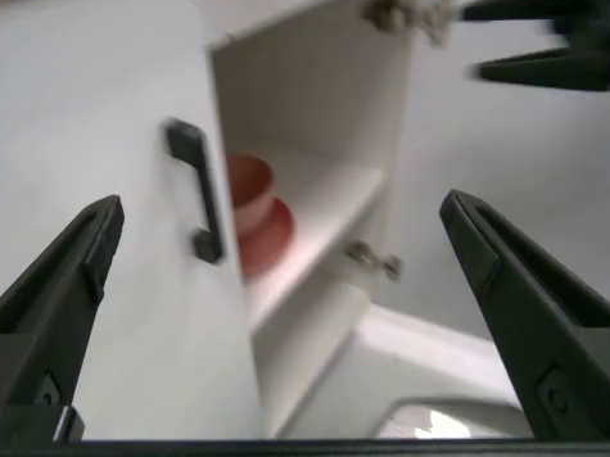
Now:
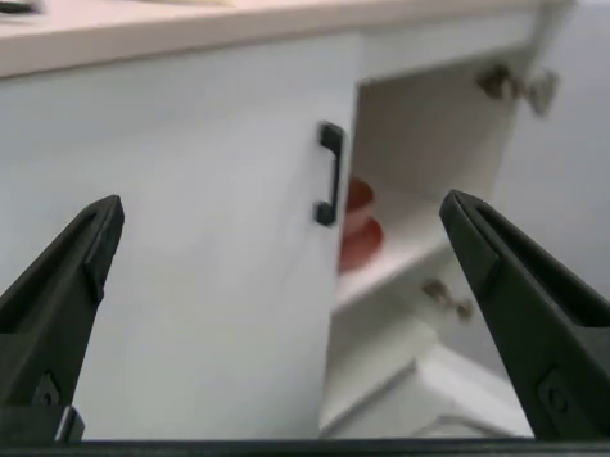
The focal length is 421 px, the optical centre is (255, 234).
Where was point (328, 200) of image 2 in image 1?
[204, 226]
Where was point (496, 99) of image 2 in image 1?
[386, 30]
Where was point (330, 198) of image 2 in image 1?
[206, 222]
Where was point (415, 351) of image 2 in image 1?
[351, 320]
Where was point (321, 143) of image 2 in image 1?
[172, 155]
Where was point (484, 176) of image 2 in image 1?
[388, 122]
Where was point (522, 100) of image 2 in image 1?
[416, 29]
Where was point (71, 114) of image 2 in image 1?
out of view
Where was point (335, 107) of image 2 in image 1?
[184, 94]
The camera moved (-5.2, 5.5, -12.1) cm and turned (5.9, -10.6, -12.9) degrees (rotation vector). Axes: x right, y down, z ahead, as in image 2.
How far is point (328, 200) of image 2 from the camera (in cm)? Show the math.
In image 1: (204, 226)
Lens distortion: small
With the camera's turn undone = (204, 226) rotated by (-5.9, 10.6, 12.9) degrees = (280, 267)
Shift in y = 267 - 200 = 67 px
Pixels from centre = 267 - 234 = 33 px
Depth = (focal length * move down - pixels from centre * move ahead) / shift = (421 * 5.5 - 33 * (-12.1)) / 67 = (2315.5 - (-399.3)) / 67 = 2714.8 / 67 = 40.5 cm
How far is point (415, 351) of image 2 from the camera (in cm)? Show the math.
In image 1: (351, 320)
Lens distortion: small
With the camera's turn undone = (351, 320) rotated by (-5.9, 10.6, 12.9) degrees = (412, 403)
Shift in y = 403 - 351 = 52 px
Pixels from centre = 403 - 234 = 169 px
Depth = (focal length * move down - pixels from centre * move ahead) / shift = (421 * 5.5 - 169 * (-12.1)) / 52 = (2315.5 - (-2044.9)) / 52 = 4360.4 / 52 = 83.9 cm
